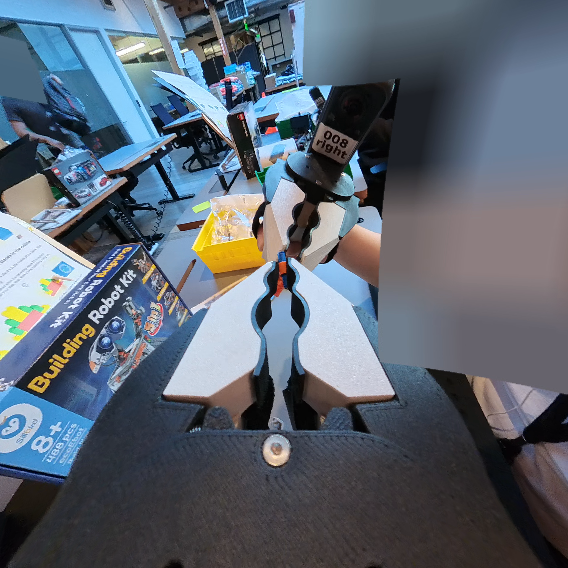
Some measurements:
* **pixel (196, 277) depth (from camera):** 28 inches
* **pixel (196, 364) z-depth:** 3 inches
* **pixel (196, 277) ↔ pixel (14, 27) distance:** 242 inches
